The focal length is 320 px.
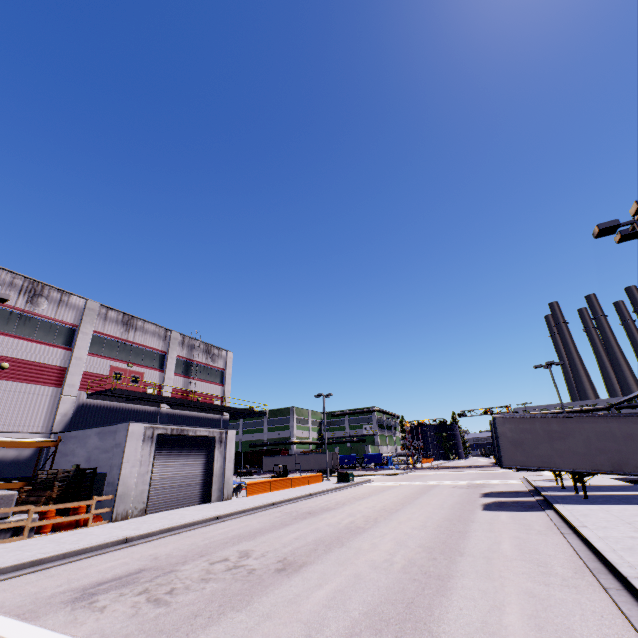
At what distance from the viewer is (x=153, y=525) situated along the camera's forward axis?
1477 cm

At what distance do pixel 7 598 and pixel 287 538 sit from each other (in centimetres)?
790

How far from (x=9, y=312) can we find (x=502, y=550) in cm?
2910

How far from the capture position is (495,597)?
6.41 metres

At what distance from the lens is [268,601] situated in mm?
6785

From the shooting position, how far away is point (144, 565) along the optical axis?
9.75 m

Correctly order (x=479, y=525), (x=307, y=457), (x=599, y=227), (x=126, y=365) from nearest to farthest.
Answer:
(x=599, y=227), (x=479, y=525), (x=126, y=365), (x=307, y=457)

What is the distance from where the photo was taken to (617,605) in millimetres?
5742

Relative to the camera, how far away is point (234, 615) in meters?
6.25

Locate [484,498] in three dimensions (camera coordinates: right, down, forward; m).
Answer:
(10.08, 10.93, 19.38)

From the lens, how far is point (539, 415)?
682 inches

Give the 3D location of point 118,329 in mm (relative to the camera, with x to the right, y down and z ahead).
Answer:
(-17051, 889, 27078)

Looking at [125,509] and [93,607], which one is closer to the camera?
[93,607]

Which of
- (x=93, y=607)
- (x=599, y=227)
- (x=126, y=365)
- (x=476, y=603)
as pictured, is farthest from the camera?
(x=126, y=365)

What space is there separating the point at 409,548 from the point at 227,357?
103 ft

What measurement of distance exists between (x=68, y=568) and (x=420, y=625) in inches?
422

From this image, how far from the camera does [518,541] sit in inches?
399

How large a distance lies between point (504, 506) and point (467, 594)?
40.5 feet

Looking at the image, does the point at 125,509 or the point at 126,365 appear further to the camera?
the point at 126,365

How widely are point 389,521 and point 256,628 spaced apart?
10138 millimetres

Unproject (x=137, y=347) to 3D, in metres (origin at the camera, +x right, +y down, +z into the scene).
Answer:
(-16.18, 2.53, 28.38)

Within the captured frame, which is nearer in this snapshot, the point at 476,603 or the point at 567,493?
the point at 476,603

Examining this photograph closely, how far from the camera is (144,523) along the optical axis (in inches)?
607
